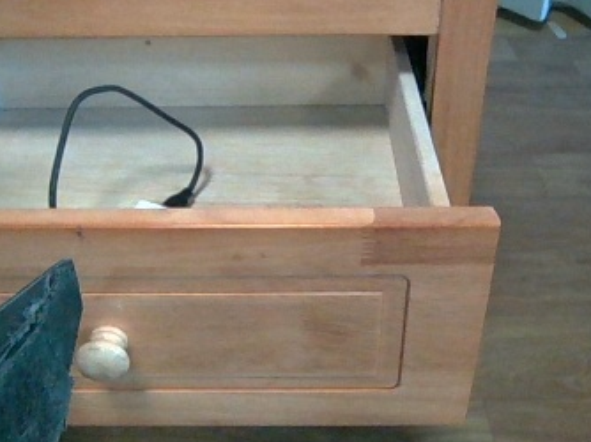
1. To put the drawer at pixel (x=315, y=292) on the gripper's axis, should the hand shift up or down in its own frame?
down
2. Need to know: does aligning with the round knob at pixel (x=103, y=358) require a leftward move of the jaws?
yep
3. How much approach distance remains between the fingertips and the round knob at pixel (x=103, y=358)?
15.1 cm
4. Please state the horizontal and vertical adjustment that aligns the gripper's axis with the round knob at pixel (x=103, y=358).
left: 9.9 cm; down: 19.0 cm
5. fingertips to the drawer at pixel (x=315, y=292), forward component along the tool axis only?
16.8 cm
